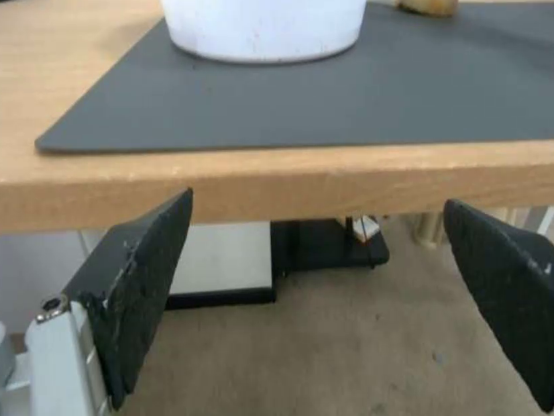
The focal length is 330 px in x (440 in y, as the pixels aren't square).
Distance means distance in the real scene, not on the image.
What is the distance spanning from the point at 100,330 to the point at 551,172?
8.77 inches

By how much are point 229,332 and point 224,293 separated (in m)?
0.112

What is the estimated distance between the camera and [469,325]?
106.8cm

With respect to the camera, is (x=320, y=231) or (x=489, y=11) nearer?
(x=489, y=11)

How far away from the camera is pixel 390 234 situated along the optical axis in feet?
4.634

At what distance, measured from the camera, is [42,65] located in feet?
0.976

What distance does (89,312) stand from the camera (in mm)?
77

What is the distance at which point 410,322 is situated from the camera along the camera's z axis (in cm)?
107.9

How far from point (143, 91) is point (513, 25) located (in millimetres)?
459

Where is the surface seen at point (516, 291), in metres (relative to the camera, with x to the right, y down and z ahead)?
(0.067, 0.018, 0.087)

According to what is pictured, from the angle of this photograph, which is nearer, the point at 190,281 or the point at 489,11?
the point at 489,11

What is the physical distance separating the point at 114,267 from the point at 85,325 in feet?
0.046

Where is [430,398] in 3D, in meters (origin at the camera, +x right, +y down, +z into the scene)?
(0.446, 0.413, 0.916)

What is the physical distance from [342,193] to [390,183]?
2.6 cm

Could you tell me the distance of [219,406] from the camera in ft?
3.030

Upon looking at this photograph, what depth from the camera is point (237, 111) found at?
8.57 inches

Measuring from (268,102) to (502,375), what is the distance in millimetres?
1093

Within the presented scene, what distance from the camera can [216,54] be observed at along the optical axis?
11.25 inches

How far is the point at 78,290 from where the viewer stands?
0.267 ft

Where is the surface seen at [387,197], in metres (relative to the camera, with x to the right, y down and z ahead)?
(0.060, -0.004, 0.175)

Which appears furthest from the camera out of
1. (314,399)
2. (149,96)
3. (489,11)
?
(314,399)

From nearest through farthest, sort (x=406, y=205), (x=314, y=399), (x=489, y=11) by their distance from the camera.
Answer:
(x=406, y=205)
(x=489, y=11)
(x=314, y=399)
